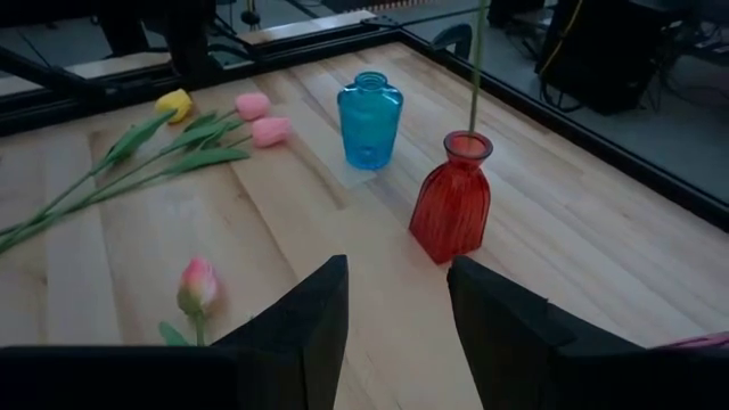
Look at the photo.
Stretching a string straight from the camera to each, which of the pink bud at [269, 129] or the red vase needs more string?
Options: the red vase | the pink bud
the pink bud
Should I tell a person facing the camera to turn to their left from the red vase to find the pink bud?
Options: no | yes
no
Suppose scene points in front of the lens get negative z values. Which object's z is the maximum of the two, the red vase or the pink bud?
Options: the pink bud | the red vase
the red vase
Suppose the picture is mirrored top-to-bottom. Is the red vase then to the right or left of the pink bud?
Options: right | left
right
